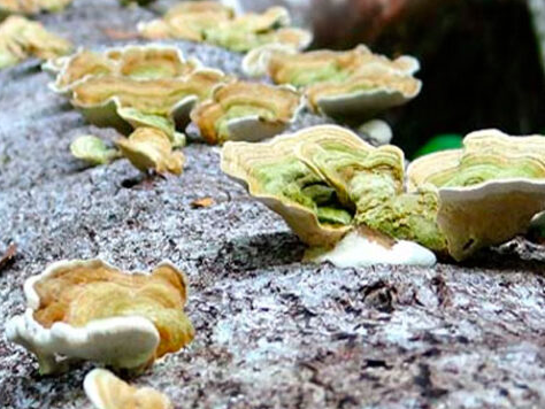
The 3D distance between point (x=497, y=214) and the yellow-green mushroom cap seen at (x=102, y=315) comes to 0.15 m.
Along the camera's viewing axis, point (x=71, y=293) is 0.54 m out.
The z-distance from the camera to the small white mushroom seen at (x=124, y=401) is 0.51 m.
